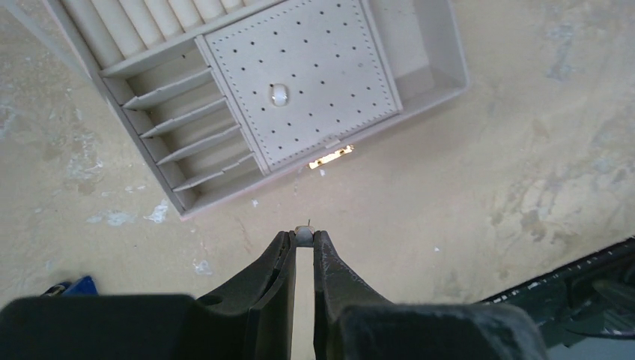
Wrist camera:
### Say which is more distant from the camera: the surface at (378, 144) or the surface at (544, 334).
The surface at (544, 334).

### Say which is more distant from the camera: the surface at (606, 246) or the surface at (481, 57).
The surface at (606, 246).

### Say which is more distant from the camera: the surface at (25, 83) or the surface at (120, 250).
The surface at (120, 250).

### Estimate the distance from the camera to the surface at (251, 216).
12.3in.

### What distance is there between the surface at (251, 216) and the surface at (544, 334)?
16.7in.

